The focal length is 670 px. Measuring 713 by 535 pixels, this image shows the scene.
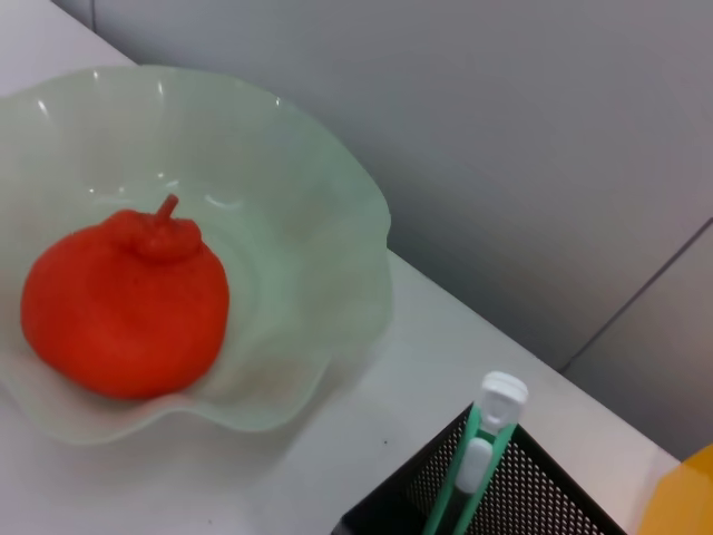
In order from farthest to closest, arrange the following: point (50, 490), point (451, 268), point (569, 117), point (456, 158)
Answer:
point (451, 268), point (456, 158), point (569, 117), point (50, 490)

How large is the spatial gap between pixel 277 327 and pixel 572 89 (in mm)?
187

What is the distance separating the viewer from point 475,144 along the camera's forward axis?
38.0cm

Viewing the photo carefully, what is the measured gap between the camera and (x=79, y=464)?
0.295 metres

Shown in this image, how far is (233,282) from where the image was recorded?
0.363 m

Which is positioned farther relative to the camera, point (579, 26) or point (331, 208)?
point (331, 208)

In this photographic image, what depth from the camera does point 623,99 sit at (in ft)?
1.045

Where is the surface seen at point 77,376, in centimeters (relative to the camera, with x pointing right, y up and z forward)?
(-11.7, -4.4, 27.8)

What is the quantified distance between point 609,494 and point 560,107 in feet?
0.645

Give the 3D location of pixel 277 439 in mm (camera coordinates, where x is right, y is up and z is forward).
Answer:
(-41, -81, 321)

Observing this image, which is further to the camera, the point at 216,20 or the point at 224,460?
the point at 216,20

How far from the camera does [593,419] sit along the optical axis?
14.56 inches

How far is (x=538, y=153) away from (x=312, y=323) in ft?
0.496

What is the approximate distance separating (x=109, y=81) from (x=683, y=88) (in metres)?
0.282

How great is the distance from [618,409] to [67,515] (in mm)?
338

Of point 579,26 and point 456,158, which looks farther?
point 456,158

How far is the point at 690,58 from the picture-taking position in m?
0.287

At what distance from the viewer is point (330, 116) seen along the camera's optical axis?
422mm

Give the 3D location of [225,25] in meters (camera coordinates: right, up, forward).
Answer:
(-0.083, 0.146, 0.407)

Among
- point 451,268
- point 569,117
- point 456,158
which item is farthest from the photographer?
point 451,268

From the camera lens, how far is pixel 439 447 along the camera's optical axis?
0.724ft

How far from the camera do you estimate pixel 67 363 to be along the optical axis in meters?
0.277

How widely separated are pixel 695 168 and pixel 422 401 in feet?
0.573
